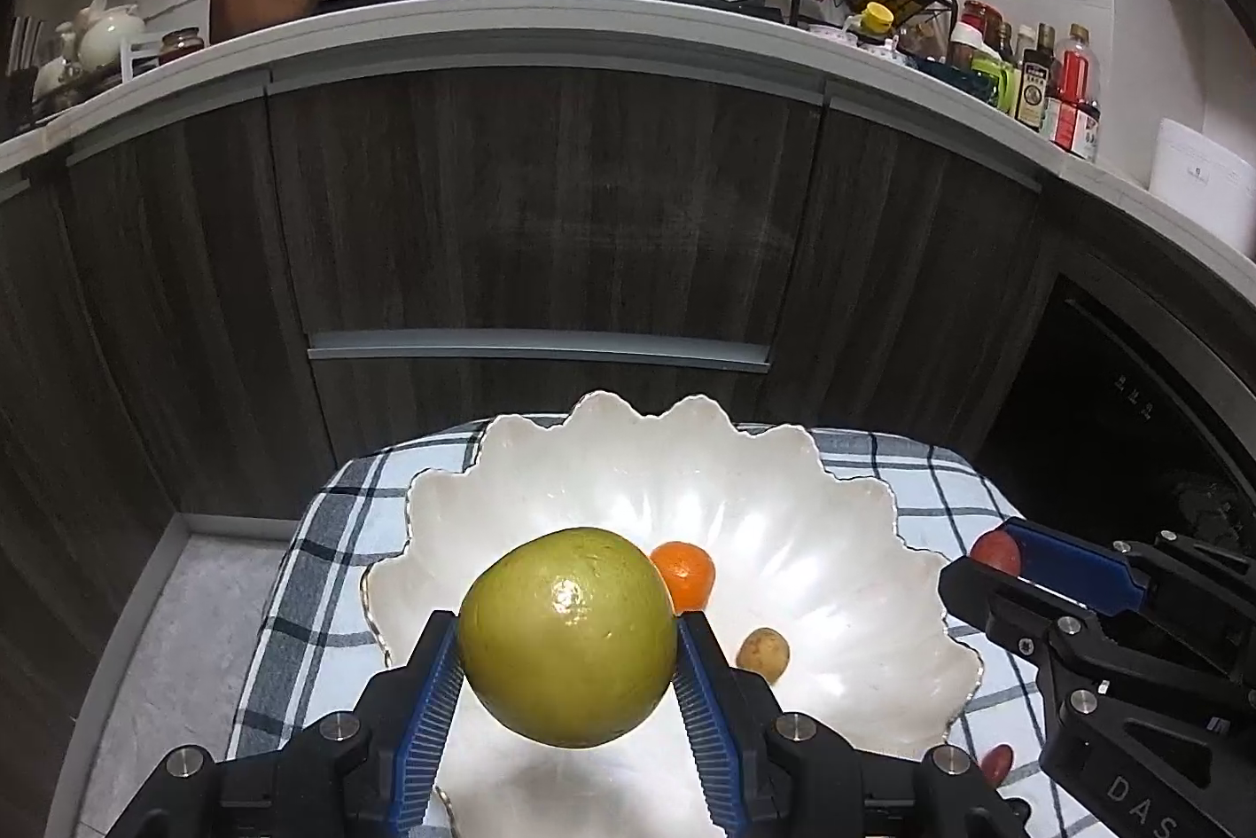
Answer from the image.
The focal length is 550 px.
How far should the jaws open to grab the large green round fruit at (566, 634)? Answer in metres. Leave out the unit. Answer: 0.044
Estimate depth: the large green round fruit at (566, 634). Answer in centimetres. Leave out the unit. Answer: 9.7
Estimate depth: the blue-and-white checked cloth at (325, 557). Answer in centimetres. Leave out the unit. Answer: 29.7
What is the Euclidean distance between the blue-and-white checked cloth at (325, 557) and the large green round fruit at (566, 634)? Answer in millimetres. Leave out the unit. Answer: 246
